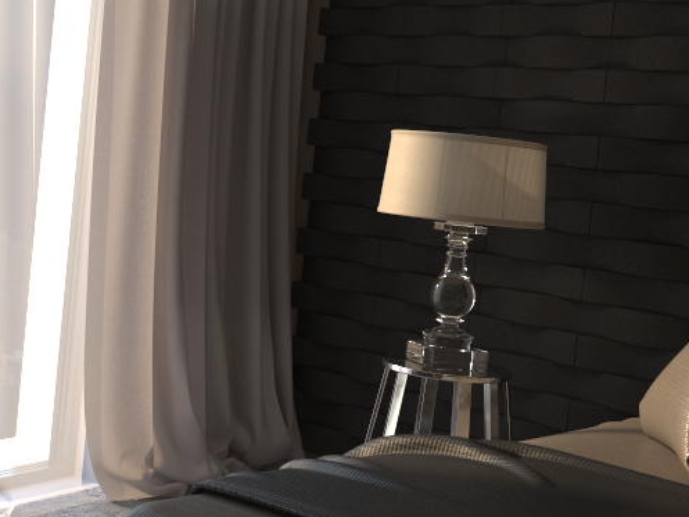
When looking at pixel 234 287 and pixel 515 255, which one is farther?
pixel 234 287

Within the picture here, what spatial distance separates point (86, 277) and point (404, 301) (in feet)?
3.50

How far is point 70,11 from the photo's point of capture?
355cm

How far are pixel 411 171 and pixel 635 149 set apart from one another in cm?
77

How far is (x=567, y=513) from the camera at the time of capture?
183cm

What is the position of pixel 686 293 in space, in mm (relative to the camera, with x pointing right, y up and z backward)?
(967, -97, -3454)

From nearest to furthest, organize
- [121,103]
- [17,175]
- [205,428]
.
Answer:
[17,175]
[121,103]
[205,428]

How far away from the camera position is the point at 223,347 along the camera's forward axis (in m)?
4.13

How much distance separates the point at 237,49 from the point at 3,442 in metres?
1.52

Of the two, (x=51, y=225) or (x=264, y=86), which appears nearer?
(x=51, y=225)

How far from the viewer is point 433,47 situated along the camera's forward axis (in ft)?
13.3

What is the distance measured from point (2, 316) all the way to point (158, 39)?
0.99m

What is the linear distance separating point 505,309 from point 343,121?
3.16 ft

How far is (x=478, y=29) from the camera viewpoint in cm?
395

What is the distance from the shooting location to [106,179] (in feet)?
12.3

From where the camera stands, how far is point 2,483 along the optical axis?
364 centimetres

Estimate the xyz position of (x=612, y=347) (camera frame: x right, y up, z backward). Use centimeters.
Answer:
(79, -26, -362)

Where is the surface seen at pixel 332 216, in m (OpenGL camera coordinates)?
(-0.04, 0.15, -4.33)

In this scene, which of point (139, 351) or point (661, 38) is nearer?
point (661, 38)

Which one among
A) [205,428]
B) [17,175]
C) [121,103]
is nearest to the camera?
[17,175]

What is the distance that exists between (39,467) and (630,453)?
6.64ft

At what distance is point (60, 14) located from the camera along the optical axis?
355cm

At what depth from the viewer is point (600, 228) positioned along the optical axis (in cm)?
363
